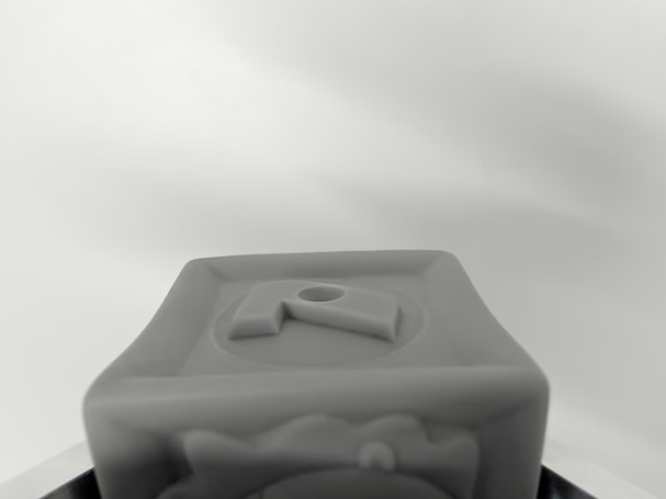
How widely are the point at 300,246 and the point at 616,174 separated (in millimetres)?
125

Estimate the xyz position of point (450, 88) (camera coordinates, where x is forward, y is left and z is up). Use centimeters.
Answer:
(20.7, -4.3, 6.0)

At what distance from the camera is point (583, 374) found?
237mm

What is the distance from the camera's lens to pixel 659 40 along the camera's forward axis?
0.656ft

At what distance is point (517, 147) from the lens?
0.212 metres

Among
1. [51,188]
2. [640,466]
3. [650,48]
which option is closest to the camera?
[650,48]

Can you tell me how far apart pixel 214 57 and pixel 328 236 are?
79 millimetres

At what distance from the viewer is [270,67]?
207mm

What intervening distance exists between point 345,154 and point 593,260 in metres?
0.108

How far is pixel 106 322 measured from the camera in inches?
9.28

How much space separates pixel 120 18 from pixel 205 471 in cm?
18.3

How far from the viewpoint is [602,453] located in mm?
247

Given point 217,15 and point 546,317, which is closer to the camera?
point 217,15

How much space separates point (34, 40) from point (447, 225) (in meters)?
0.169

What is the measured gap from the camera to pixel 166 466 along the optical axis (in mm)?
73

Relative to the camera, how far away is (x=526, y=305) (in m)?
0.229

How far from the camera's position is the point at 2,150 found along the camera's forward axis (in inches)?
8.57

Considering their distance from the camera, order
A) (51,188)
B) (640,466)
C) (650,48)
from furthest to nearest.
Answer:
(640,466), (51,188), (650,48)

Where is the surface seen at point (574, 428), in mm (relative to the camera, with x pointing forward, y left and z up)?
(244, -106, -78)

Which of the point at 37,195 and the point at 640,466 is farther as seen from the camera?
the point at 640,466

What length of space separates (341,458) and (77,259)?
19.0cm

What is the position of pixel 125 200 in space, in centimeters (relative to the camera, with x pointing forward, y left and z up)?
(22.1, 8.2, 2.0)

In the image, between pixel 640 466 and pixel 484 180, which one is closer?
pixel 484 180
